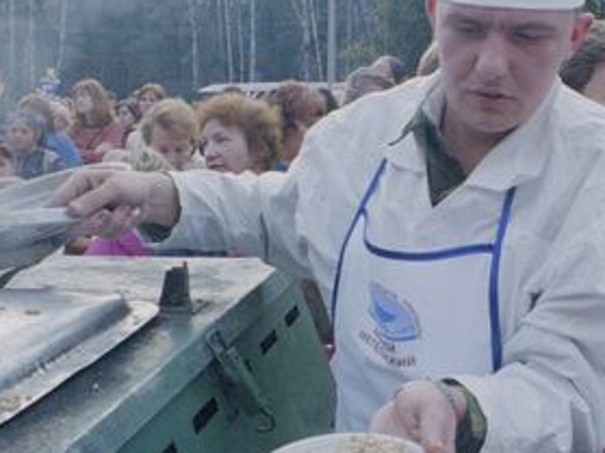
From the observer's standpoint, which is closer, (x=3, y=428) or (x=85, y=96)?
(x=3, y=428)

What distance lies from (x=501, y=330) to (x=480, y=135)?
53 cm

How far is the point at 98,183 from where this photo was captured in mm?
2850

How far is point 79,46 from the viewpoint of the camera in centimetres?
2025

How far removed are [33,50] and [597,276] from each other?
45.0 ft

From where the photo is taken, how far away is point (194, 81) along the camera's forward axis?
3177 centimetres

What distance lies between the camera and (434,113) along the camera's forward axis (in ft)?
8.30

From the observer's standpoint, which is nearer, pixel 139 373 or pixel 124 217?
pixel 139 373

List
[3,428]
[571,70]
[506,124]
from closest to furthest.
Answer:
[3,428], [506,124], [571,70]

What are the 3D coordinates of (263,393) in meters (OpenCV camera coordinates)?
(-0.11, 0.48, 2.73)

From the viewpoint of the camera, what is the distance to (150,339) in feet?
7.68

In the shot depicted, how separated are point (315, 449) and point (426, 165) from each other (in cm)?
84

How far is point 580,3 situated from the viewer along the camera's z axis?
2.38 metres

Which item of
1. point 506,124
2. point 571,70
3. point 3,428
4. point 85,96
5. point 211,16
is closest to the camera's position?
point 3,428

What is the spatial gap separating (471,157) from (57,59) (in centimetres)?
1817

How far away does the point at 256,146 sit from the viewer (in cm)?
559

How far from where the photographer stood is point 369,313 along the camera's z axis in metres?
2.43

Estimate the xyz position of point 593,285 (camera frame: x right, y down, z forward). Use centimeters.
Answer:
(66, 13, 207)

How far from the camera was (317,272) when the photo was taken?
2.77 m

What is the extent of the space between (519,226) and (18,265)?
132cm

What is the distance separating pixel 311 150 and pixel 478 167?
23.6 inches

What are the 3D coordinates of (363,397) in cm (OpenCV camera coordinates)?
(16, 46, 252)

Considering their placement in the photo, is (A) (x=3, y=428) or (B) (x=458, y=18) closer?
(A) (x=3, y=428)
